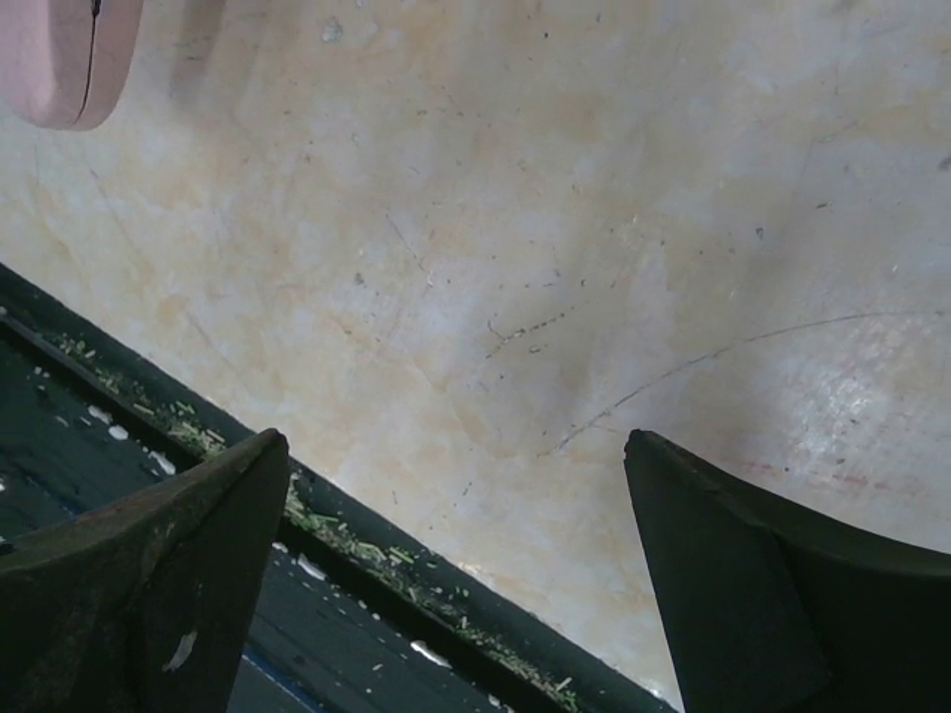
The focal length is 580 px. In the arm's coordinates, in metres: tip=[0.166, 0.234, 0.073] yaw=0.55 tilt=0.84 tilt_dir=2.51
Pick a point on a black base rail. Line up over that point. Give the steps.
Black base rail: pixel (61, 416)
Going straight down, the gripper lands at: (530, 400)
Error right in the picture ≈ -0.257 m
Error up in the picture ≈ -0.028 m
Picture right, in the arm's axes = (cos(yaw), sin(yaw)) = (cos(0.55), sin(0.55)) = (0.853, 0.523)
Picture up, in the arm's axes = (-sin(yaw), cos(yaw)) = (-0.523, 0.853)
Move = error right · picture right + error up · picture up = -0.257 · (0.853, 0.523) + (-0.028) · (-0.523, 0.853) = (-0.205, -0.158) m
Target = tip + move = (0.166, 0.234) + (-0.205, -0.158) = (-0.039, 0.076) m
Length of the move = √((-0.205)² + (-0.158)²) = 0.259 m
Lined up before the move (within 0.02 m)? 0.259 ≥ 0.02, so no
